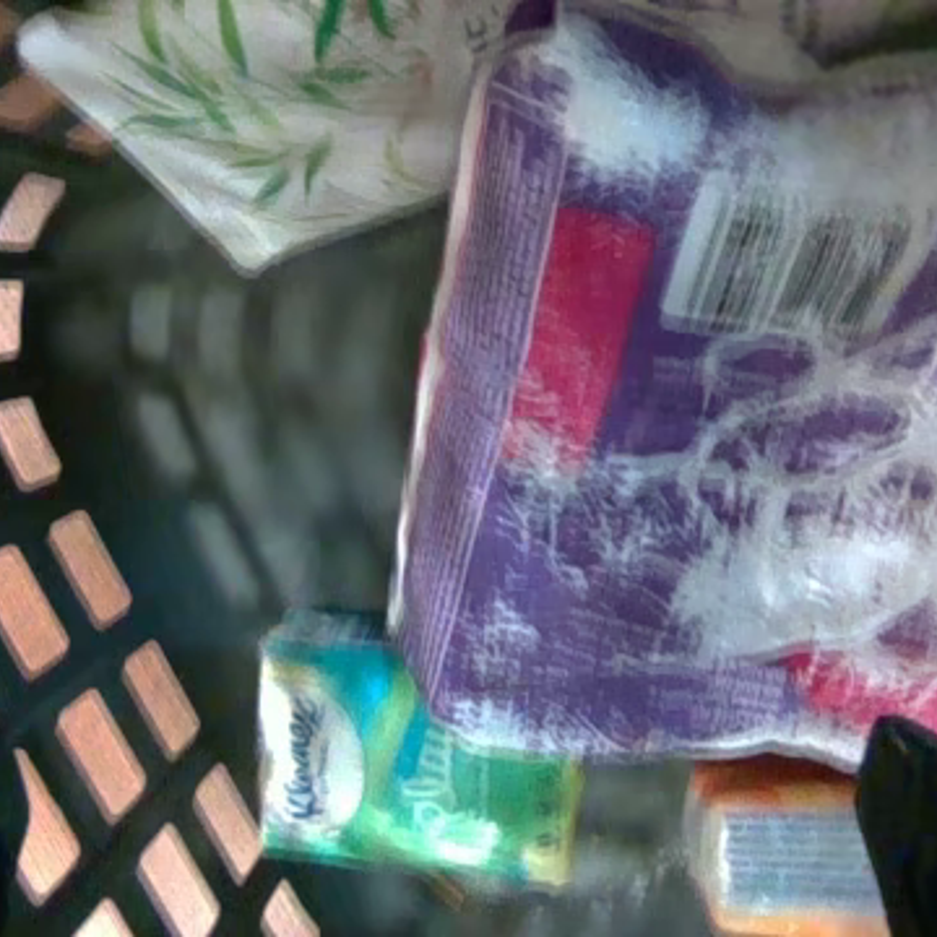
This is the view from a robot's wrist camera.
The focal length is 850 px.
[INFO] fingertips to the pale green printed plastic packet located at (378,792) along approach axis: 2.5 in
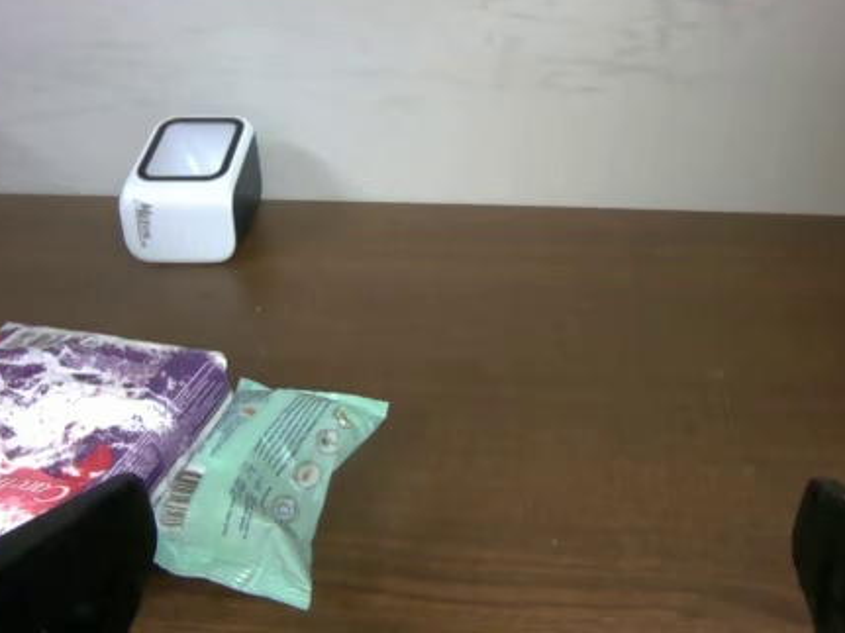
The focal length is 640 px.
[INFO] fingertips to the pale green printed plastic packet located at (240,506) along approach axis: 4.8 in
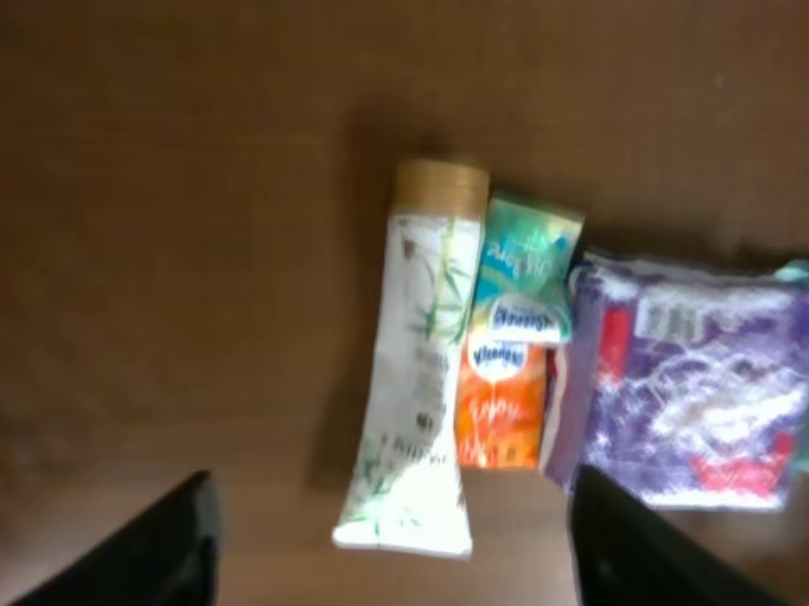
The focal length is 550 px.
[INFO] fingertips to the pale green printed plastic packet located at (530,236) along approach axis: 7.6 in
